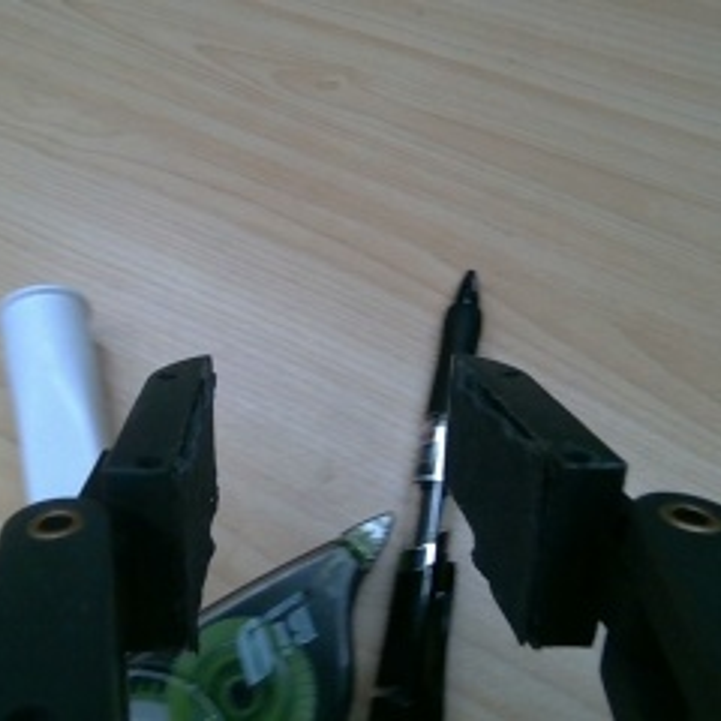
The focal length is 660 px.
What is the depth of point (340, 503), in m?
0.172
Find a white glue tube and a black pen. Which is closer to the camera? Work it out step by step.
White glue tube: at (43, 310), depth ≈ 17.6 cm
Black pen: at (407, 686), depth ≈ 14.5 cm
Comparison: 14.5 < 17.6
Answer: black pen
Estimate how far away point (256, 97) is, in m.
0.261
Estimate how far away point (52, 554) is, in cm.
6.4
